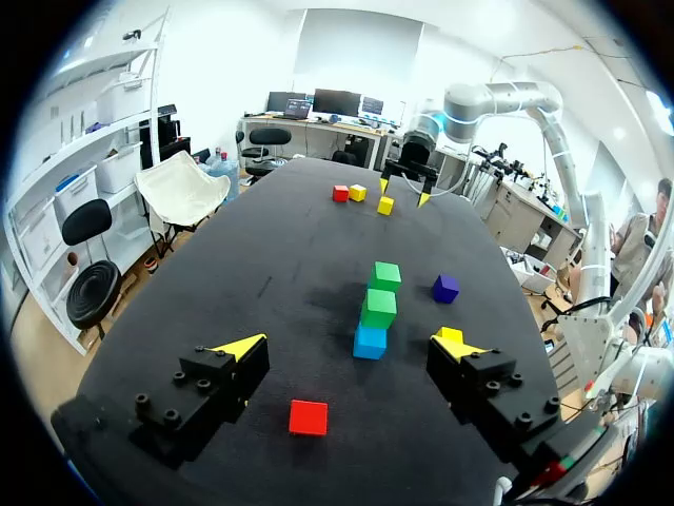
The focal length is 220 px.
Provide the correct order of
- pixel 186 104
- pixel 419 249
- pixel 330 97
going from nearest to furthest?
pixel 419 249 < pixel 186 104 < pixel 330 97

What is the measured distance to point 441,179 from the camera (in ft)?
8.652

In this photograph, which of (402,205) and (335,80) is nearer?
(402,205)

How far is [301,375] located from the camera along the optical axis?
205 millimetres

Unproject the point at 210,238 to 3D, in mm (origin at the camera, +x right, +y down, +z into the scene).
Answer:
(-243, -34, 339)

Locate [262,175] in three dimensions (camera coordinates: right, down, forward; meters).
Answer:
(-0.562, -0.547, 1.329)

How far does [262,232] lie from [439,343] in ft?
1.169

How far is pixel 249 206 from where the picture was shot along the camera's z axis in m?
0.443

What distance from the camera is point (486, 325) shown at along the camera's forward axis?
29.6 cm

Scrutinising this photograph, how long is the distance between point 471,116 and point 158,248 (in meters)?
1.965

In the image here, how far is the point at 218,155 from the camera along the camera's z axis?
1727mm

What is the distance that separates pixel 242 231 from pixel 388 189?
44.9 centimetres

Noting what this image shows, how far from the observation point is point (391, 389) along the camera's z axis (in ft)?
0.681

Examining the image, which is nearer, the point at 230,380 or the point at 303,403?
the point at 230,380

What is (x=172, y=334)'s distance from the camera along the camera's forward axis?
0.194 metres

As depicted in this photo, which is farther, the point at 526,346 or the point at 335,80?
the point at 335,80

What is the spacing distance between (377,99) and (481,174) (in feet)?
5.380

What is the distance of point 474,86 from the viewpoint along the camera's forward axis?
0.339 meters

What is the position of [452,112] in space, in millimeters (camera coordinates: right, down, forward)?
(262, -364, 421)

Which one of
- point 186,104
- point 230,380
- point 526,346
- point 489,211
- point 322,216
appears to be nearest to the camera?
point 230,380

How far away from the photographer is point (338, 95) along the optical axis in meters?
2.382

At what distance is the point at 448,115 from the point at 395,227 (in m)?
0.344

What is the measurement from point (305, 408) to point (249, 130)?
10.570ft
